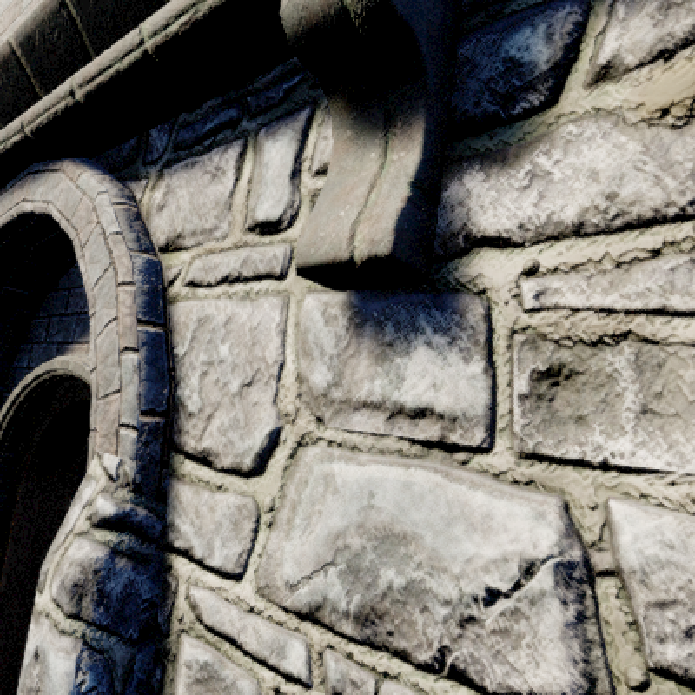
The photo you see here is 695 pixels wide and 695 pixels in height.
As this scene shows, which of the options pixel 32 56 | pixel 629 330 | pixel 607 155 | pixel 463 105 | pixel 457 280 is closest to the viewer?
pixel 629 330

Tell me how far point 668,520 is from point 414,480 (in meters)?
0.52

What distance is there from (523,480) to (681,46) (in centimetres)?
89

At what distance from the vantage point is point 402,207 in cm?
127

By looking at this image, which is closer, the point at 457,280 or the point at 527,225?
the point at 527,225

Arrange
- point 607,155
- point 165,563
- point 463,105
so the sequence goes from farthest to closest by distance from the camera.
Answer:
point 165,563, point 463,105, point 607,155

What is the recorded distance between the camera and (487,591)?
3.63ft

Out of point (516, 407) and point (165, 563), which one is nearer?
point (516, 407)

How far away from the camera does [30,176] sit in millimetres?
3101

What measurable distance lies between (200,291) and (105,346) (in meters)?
0.44

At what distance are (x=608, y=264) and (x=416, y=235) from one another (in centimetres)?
43

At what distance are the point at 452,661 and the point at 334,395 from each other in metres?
0.67

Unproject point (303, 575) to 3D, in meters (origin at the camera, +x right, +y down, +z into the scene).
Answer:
(-0.11, 0.59, 1.44)

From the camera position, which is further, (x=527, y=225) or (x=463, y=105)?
(x=463, y=105)

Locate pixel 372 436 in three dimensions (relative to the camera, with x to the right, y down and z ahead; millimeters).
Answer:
(64, 223, 1373)

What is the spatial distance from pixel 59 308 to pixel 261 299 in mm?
2707

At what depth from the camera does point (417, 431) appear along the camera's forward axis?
129 centimetres

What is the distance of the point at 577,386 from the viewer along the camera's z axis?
41.9 inches

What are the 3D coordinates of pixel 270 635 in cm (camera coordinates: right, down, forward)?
(-20, 77, 148)

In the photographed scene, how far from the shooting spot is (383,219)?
4.17 ft

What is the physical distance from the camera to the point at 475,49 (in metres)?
1.39

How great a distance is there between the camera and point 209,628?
1.64 meters

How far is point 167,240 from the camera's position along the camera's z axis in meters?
2.25
